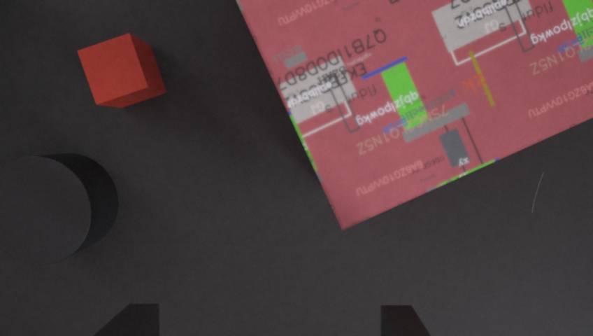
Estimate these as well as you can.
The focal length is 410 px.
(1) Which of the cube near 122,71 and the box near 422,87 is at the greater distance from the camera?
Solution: The cube
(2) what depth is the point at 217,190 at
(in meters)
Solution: 0.197 meters
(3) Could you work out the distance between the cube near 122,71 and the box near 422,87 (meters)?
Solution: 0.122 meters
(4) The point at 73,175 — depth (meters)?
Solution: 0.171 meters
